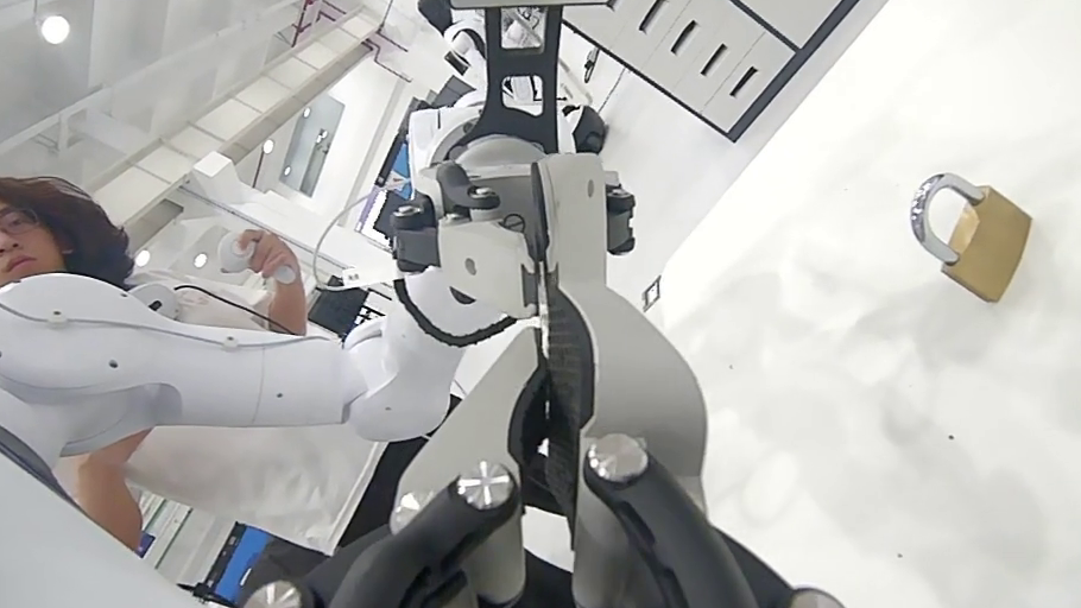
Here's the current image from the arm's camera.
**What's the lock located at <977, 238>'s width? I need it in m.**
0.045

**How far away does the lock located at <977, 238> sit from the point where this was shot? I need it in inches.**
9.9

